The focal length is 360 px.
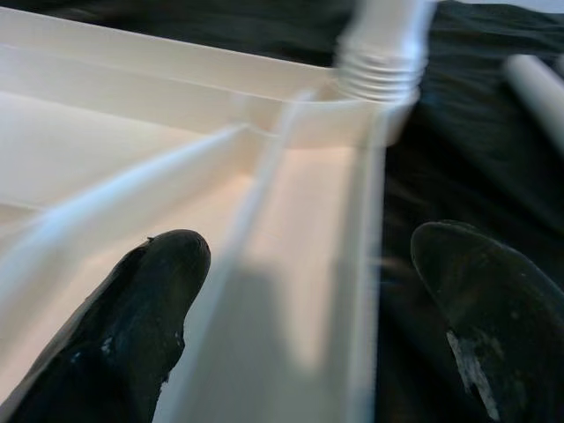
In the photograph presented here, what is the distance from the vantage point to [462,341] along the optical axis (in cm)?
7.8

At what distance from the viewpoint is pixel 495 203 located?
18.9cm

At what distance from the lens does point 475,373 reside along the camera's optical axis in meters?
0.074

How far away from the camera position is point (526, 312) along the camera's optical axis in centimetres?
6.2

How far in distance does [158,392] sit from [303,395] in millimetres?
58

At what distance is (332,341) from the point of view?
0.129 metres

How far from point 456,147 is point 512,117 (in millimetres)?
85

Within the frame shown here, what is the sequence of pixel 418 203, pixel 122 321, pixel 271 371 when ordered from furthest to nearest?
1. pixel 418 203
2. pixel 271 371
3. pixel 122 321

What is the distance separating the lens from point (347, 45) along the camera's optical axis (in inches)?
8.83

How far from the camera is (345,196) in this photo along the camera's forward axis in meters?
0.187

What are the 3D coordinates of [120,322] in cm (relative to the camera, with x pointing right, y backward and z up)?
(-2.7, -6.0, -2.0)

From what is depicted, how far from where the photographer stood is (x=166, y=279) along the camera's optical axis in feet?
0.247

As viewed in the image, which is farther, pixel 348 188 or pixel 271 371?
pixel 348 188

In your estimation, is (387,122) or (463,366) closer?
(463,366)

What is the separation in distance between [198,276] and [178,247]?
1.3 centimetres

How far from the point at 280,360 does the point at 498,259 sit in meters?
0.081

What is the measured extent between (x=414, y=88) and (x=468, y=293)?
0.193m

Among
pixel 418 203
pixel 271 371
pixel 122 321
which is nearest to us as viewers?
pixel 122 321

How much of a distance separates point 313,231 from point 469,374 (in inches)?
3.88

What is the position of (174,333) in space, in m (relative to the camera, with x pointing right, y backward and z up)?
(-0.024, -0.079, -0.029)

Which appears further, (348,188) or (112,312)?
(348,188)

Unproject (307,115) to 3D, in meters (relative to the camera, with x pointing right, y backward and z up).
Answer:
(0.015, -0.203, 0.051)

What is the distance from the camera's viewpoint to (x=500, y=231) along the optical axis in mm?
177
